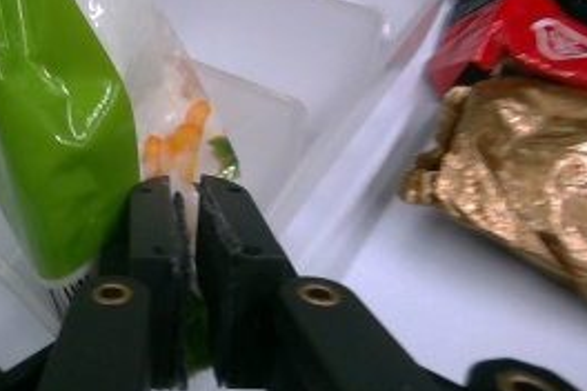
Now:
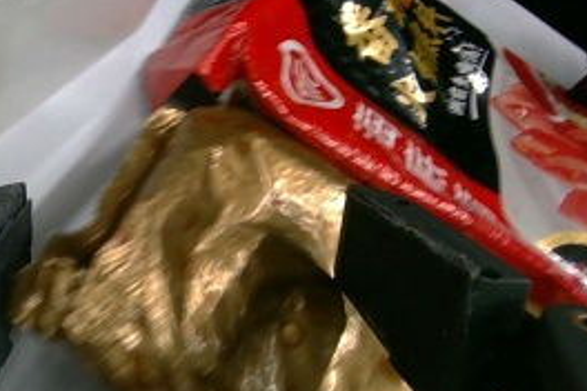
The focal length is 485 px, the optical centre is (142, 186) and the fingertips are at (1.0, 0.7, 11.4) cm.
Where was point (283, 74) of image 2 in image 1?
[540, 44]
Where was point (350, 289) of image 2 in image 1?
out of view
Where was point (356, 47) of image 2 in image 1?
out of view
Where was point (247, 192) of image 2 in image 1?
[531, 119]
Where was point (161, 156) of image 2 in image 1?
[462, 112]
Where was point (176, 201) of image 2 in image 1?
[481, 130]
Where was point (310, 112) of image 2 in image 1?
[572, 63]
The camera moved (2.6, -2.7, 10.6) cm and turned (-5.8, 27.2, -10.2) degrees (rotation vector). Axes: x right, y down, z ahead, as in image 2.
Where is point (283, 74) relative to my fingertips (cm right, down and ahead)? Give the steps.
Match in image 1: (540, 44)
Lens distortion: small, but the point shifts too little to triangulate reliably
Depth ≈ 13.5 cm
Right of the camera = (x - centre x) · depth / focal length = (283 - 142) · 13.5 / 485 = 3.9 cm
Down from the camera = (y - centre y) · depth / focal length = (74 - 186) · 13.5 / 485 = -3.1 cm
From the fingertips = (right, down, depth) - fingertips = (3.9, -3.1, 13.5) - (1.0, 0.7, 11.4) = (2.9, -3.8, 2.1) cm
Would closing now pinch that exact spot? no
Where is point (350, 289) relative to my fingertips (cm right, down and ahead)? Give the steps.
Match in image 1: out of view, so can't triangulate
Depth ≈ 9.0 cm
Right of the camera = (x - centre x) · depth / focal length = (350 - 142) · 9.0 / 485 = 3.9 cm
Down from the camera = (y - centre y) · depth / focal length = (289 - 186) · 9.0 / 485 = 1.9 cm
From the fingertips = (right, down, depth) - fingertips = (3.9, 1.9, 9.0) - (1.0, 0.7, 11.4) = (2.9, 1.2, -2.4) cm
Would closing now pinch that exact spot? maybe
